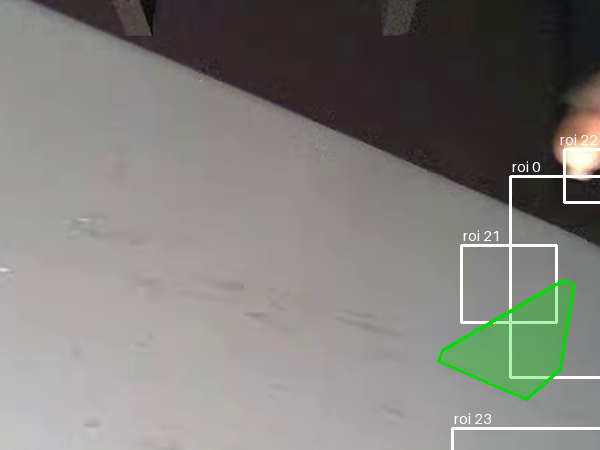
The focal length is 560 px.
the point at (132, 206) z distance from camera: 42cm
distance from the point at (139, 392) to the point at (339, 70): 27cm
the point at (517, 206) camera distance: 54cm
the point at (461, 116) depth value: 44cm
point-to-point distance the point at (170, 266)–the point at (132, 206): 5cm
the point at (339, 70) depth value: 42cm
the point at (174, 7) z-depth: 40cm
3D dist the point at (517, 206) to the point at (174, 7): 36cm
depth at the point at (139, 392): 39cm
